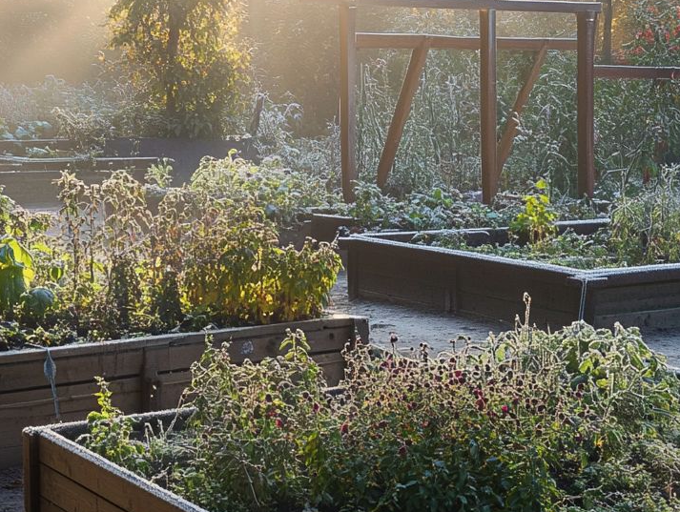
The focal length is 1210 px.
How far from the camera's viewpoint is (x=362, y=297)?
837 centimetres

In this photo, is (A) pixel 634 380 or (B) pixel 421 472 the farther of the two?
(A) pixel 634 380

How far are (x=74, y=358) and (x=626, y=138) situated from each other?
879 centimetres

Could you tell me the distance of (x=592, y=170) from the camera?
10.1m

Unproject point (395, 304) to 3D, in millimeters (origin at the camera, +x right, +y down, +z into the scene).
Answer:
(370, 324, 8106)

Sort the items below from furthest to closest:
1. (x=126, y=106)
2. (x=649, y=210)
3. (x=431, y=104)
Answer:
1. (x=126, y=106)
2. (x=431, y=104)
3. (x=649, y=210)

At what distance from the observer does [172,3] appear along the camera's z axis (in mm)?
13256

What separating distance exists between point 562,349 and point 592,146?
6.02 m

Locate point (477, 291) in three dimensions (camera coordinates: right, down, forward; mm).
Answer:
(860, 220, 7572)

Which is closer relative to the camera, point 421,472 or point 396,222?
point 421,472

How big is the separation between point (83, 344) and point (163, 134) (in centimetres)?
921

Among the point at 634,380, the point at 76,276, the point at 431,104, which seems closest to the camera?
the point at 634,380

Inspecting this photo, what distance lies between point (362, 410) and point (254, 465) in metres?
0.36

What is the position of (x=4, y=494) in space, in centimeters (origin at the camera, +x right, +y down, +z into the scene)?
(-121, 86, 443)

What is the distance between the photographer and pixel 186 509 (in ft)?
9.70

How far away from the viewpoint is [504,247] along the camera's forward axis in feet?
27.0

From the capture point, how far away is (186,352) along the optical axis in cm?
495

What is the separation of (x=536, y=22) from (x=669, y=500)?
16.6 m

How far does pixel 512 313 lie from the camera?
7.25m

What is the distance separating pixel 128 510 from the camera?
10.5 feet

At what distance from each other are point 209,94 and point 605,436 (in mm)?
10418

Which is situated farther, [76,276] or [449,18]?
[449,18]

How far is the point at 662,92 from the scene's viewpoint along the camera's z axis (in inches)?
490
